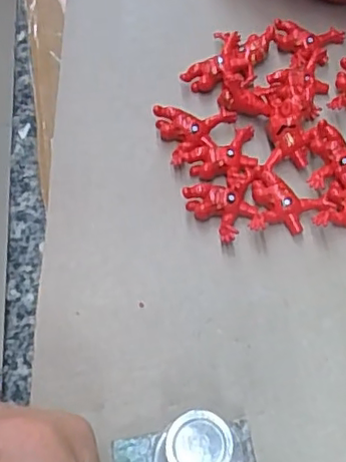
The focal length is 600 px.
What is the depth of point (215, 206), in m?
0.327
